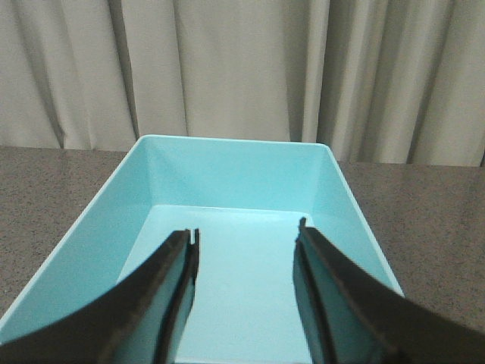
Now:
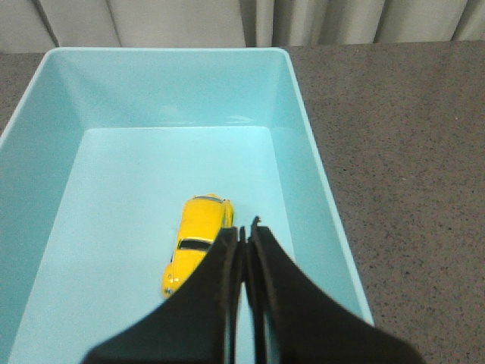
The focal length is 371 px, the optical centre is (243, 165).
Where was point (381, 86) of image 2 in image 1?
[415, 194]
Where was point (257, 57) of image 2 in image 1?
[304, 149]
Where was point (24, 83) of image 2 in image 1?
[110, 170]
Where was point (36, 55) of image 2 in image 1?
[121, 153]
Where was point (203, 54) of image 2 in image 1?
[259, 146]
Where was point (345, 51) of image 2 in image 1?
[380, 167]
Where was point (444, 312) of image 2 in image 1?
out of view
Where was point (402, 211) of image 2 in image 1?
[440, 295]
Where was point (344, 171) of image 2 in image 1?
hidden
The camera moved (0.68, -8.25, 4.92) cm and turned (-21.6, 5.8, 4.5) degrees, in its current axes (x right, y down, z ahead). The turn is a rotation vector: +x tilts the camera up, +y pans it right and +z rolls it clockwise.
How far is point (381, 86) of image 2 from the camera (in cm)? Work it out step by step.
In image 1: (415, 194)
Lens distortion: small
Corrected for the turn = (415, 194) rotated by (21.6, -5.8, -4.5) degrees = (374, 40)
Disparity in y = 40 - 86 = -46 px
Pixels from centre = 40 - 165 = -125 px
Depth = (focal length * move down - pixels from centre * move ahead) / disparity = (371 * (-8.25) - (-125) * 4.92) / (-46) = (-3060.75 - (-615)) / (-46) = -2445.75 / (-46) = 53.2 cm
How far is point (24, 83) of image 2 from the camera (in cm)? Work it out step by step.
In image 1: (110, 170)
Lens distortion: small
Corrected for the turn = (110, 170) rotated by (21.6, -5.8, -4.5) degrees = (50, 34)
Disparity in y = 34 - 83 = -49 px
Pixels from centre = 34 - 165 = -131 px
Depth = (focal length * move down - pixels from centre * move ahead) / disparity = (371 * (-8.25) - (-131) * 4.92) / (-49) = (-3060.75 - (-644.52)) / (-49) = -2416.23 / (-49) = 49.3 cm
